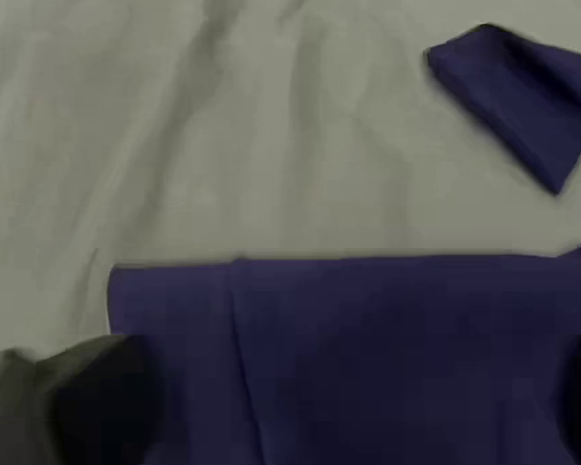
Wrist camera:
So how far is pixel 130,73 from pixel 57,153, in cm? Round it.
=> Around 7 centimeters
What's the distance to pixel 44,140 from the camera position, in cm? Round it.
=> Around 18 centimeters
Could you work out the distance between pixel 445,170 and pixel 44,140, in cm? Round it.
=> Around 22 centimeters
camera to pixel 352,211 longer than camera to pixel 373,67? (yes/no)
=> No
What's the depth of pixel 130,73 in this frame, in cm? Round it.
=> Around 21 centimeters
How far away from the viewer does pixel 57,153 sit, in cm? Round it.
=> Around 18 centimeters
